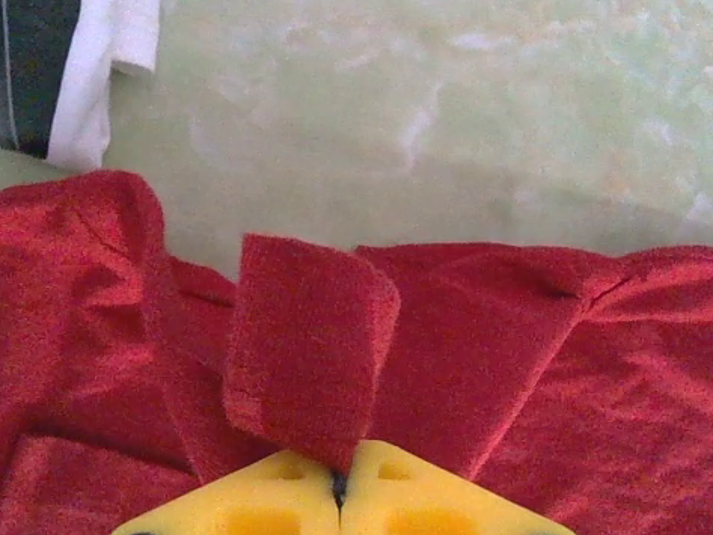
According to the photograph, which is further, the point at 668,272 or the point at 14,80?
the point at 668,272

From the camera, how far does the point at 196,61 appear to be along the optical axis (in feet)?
0.714

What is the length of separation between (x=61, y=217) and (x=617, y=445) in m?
0.252

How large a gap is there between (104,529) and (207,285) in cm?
9.2

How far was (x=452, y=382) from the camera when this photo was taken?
0.239 meters

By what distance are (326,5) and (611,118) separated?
0.140m

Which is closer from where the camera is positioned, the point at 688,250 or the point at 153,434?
the point at 153,434

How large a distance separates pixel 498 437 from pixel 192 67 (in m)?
0.188

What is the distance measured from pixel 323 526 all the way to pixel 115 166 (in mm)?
178

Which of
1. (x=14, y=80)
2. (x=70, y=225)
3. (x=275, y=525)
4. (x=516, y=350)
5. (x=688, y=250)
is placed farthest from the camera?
(x=688, y=250)

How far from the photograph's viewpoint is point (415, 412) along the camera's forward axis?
0.234 metres

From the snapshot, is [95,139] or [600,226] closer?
[95,139]

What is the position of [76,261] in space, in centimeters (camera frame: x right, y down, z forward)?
(-9.7, -0.2, 20.1)

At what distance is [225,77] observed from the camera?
22.1 cm

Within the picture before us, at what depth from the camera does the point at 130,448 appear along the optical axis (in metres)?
0.208

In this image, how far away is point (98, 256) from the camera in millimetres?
202

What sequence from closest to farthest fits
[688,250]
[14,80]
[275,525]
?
[275,525], [14,80], [688,250]

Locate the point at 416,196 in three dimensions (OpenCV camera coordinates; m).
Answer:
(0.025, -0.029, 0.245)

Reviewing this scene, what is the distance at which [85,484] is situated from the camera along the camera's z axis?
0.203 meters

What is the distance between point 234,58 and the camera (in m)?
0.222

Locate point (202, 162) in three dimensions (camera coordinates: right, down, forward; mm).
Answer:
(-58, -40, 219)

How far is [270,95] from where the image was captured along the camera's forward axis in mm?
226

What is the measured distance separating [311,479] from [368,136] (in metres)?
0.180
